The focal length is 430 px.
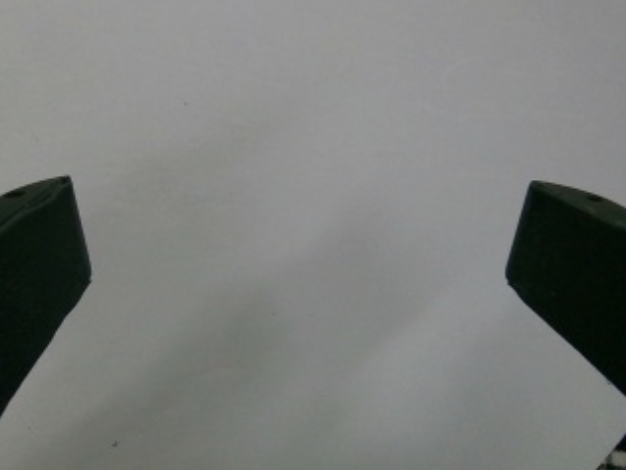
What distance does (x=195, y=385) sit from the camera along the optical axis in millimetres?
137

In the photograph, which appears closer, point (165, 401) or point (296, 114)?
point (165, 401)

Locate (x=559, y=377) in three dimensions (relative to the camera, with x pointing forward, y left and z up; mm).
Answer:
(157, -85, -50)

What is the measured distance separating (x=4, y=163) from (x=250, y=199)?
0.101 meters

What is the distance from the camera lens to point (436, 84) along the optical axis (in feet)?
0.693

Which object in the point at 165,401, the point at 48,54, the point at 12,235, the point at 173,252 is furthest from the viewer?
the point at 48,54

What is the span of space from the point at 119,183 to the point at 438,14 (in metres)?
0.186

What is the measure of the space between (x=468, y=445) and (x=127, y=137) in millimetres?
171

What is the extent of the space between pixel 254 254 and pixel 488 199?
10.1 centimetres

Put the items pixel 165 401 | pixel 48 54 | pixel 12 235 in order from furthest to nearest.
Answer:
pixel 48 54, pixel 165 401, pixel 12 235

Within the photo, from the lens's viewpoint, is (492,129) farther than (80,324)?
Yes

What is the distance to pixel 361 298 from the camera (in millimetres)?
159

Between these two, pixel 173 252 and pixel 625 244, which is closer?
pixel 625 244

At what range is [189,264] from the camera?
0.155 metres

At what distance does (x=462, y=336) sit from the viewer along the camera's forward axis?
15.8cm

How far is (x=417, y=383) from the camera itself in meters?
0.148

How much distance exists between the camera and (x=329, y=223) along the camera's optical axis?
0.171 meters

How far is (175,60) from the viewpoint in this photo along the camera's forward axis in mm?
197

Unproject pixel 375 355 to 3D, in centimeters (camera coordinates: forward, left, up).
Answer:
(15.0, -2.1, -4.2)

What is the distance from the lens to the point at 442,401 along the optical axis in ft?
0.482

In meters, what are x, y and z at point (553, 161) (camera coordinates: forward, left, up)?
(0.200, -0.106, 0.032)

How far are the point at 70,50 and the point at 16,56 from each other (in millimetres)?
24
